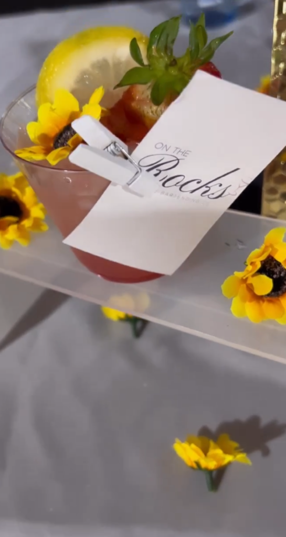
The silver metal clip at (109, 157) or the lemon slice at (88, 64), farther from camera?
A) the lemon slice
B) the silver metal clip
A) the lemon slice
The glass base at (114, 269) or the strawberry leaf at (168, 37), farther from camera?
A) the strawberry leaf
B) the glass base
B) the glass base
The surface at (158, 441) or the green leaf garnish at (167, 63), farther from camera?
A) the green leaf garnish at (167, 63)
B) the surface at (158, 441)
B) the surface at (158, 441)
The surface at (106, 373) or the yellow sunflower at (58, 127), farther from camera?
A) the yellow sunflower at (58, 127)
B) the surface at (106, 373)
B) the surface at (106, 373)
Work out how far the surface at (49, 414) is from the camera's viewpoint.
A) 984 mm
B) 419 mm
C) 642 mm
B) 419 mm
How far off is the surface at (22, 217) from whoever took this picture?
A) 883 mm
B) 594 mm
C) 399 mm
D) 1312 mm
C) 399 mm
